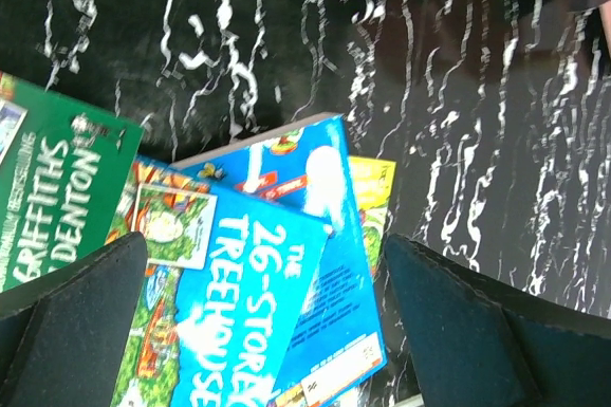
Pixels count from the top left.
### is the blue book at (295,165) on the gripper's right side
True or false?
True.

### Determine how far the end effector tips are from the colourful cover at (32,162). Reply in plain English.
10.1 centimetres, roughly.

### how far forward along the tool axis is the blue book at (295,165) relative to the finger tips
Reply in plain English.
Approximately 8.6 centimetres.

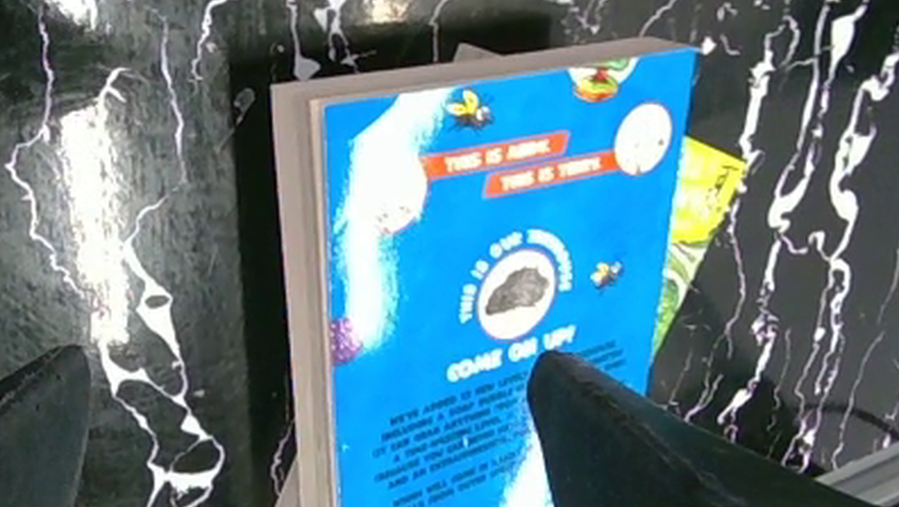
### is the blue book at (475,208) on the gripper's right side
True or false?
True.

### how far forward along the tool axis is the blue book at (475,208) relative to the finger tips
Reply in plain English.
Approximately 9.0 centimetres.

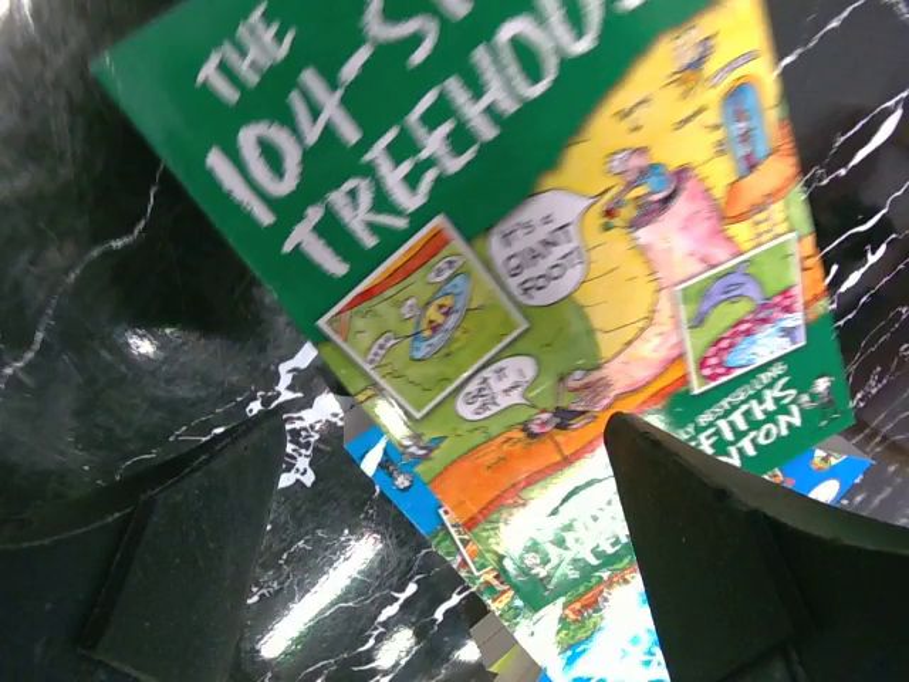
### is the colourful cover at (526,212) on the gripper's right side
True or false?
True.

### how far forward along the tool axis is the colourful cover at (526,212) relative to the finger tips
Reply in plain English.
Approximately 2.6 centimetres.

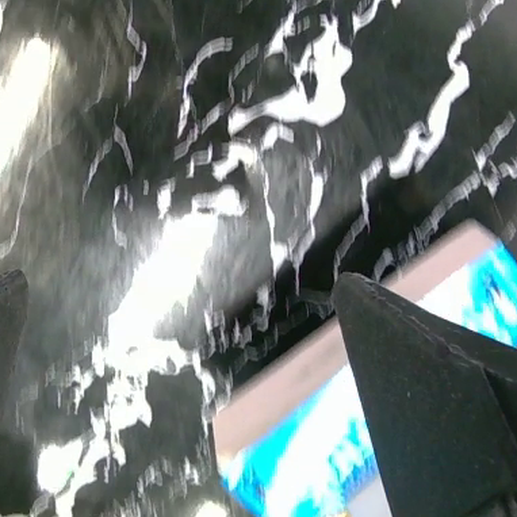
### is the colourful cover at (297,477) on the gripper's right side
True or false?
True.

